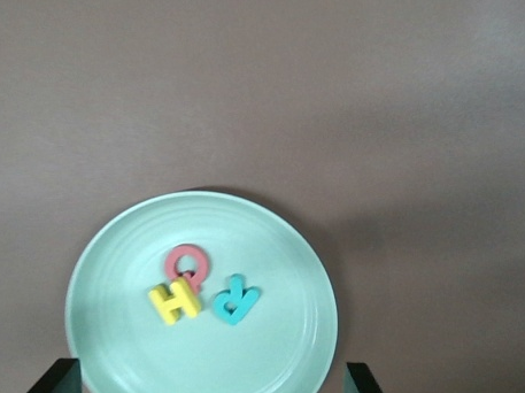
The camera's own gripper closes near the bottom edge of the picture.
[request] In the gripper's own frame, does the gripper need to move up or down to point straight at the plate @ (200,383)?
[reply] You'd move down.
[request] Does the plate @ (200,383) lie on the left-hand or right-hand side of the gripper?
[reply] Left, that's it.
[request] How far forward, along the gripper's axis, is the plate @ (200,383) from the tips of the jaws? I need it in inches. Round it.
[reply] 7 in from the fingertips.
